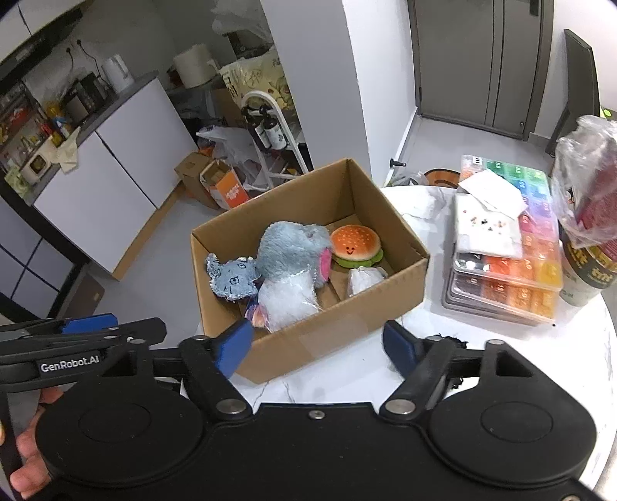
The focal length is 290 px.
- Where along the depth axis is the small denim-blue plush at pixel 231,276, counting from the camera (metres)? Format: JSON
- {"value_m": 0.289}
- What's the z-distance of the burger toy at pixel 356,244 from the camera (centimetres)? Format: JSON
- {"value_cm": 31.2}
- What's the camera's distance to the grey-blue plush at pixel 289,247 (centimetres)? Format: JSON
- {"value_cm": 27.2}
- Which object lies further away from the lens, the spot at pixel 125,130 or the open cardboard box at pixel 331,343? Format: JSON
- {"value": "spot at pixel 125,130"}
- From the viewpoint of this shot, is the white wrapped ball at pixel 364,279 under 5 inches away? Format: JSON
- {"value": false}
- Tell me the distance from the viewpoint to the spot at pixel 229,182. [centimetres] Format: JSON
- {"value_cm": 125.9}
